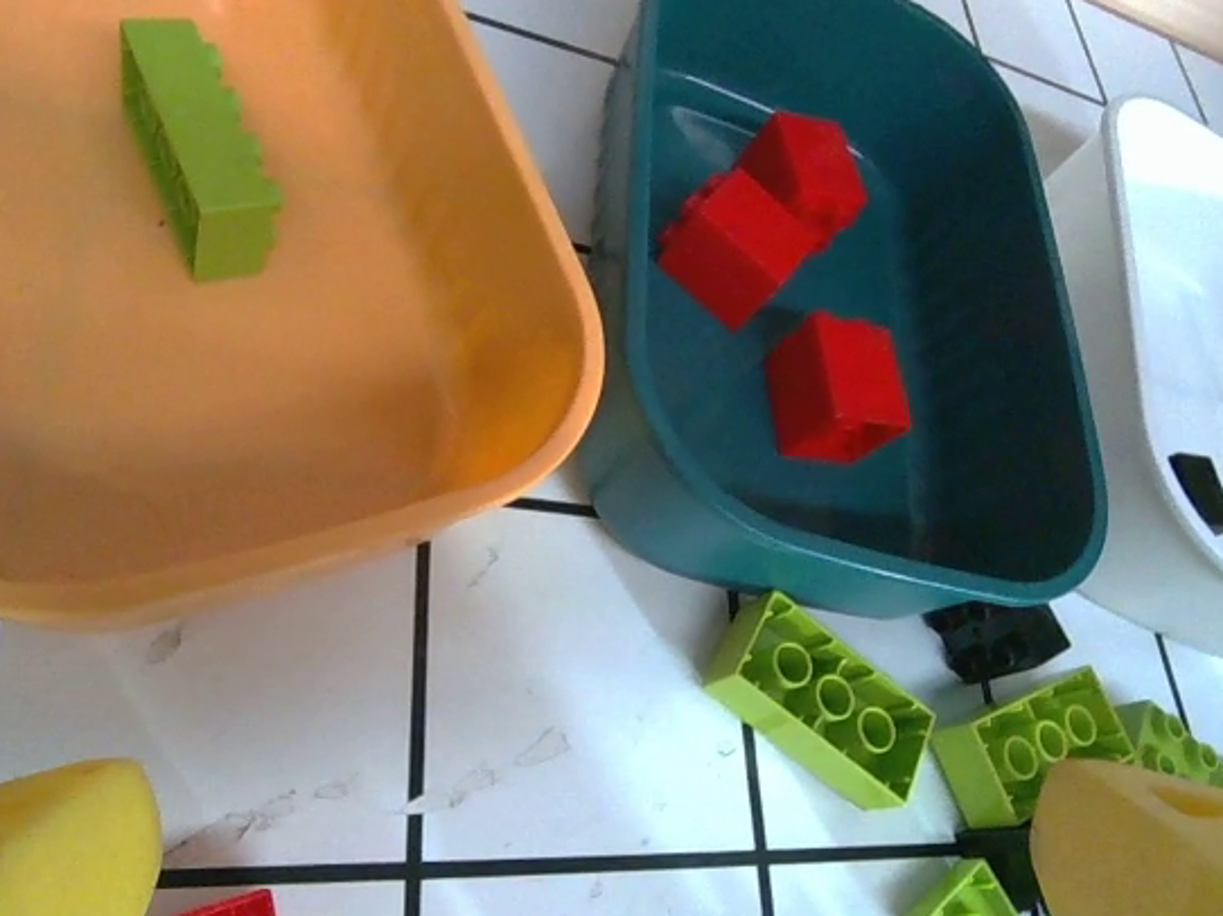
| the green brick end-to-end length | 3 inches |
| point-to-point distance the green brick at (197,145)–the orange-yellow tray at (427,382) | 3 inches |
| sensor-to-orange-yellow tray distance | 10 inches |
